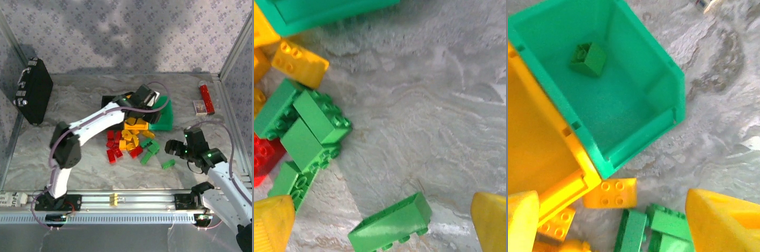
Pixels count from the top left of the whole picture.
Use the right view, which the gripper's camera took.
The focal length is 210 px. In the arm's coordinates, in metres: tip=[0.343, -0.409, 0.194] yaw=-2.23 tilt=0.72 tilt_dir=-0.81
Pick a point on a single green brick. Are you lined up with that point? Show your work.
Single green brick: at (588, 58)
Where the gripper would land if lowered straight down: (595, 189)
Gap right in the picture ≈ -0.012 m
Gap up in the picture ≈ 0.149 m
Picture right, in the arm's axes = (cos(yaw), sin(yaw)) = (cos(-2.23), sin(-2.23)) = (-0.612, -0.790)
Picture up, in the arm's axes = (-sin(yaw), cos(yaw)) = (0.790, -0.612)
Move = gap right × picture right + gap up × picture up = -0.012 × (-0.612, -0.790) + 0.149 × (0.790, -0.612) = (0.125, -0.082) m
Target = tip + move = (0.343, -0.409) + (0.125, -0.082) = (0.468, -0.491) m
Length of the move = √(0.125² + (-0.082)²) = 0.149 m
Lined up (within 0.02 m)? 0.149 ≥ 0.02, so no
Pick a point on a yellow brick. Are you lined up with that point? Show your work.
Yellow brick: at (611, 192)
Where the gripper would land if lowered straight down: (595, 189)
Gap right in the picture ≈ 0.018 m
Gap up in the picture ≈ -0.005 m
Picture right, in the arm's axes = (cos(yaw), sin(yaw)) = (cos(-2.23), sin(-2.23)) = (-0.612, -0.790)
Picture up, in the arm's axes = (-sin(yaw), cos(yaw)) = (0.790, -0.612)
Move = gap right × picture right + gap up × picture up = 0.018 × (-0.612, -0.790) + (-0.005) × (0.790, -0.612) = (-0.015, -0.011) m
Target = tip + move = (0.343, -0.409) + (-0.015, -0.011) = (0.328, -0.420) m
Length of the move = √((-0.015)² + (-0.011)²) = 0.019 m
Lined up (within 0.02 m)? 0.019 < 0.02, so yes
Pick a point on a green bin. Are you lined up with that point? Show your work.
Green bin: at (675, 93)
Where the gripper would land if lowered straight down: (595, 189)
Gap right in the picture ≈ 0.081 m
Gap up in the picture ≈ 0.097 m
Picture right, in the arm's axes = (cos(yaw), sin(yaw)) = (cos(-2.23), sin(-2.23)) = (-0.612, -0.790)
Picture up, in the arm's axes = (-sin(yaw), cos(yaw)) = (0.790, -0.612)
Move = gap right × picture right + gap up × picture up = 0.081 × (-0.612, -0.790) + 0.097 × (0.790, -0.612) = (0.027, -0.123) m
Target = tip + move = (0.343, -0.409) + (0.027, -0.123) = (0.370, -0.532) m
Length of the move = √(0.027² + (-0.123)²) = 0.126 m
Lined up (within 0.02 m)? 0.126 ≥ 0.02, so no
